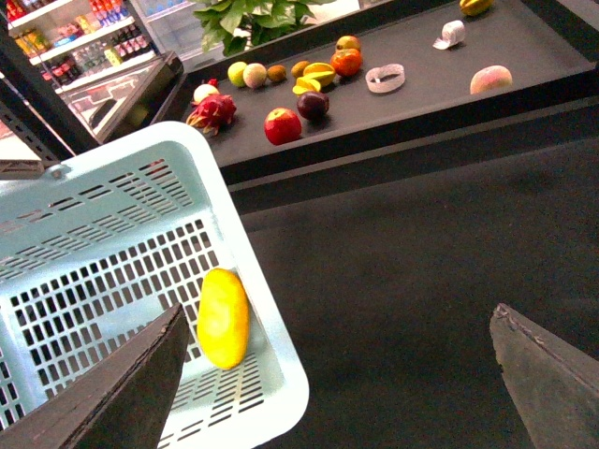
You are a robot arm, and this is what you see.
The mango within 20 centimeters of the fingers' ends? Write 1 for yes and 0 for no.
0

